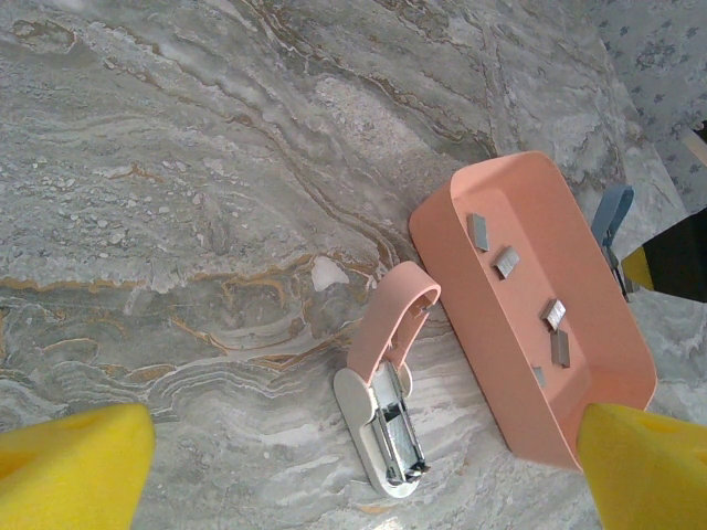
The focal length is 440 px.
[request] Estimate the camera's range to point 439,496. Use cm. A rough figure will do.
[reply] About 22 centimetres.
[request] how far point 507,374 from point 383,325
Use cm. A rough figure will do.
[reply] I get 10 centimetres.
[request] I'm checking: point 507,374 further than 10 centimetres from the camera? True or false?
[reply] True
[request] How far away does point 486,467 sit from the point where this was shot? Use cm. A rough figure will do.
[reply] Point 486,467 sits about 24 centimetres away.
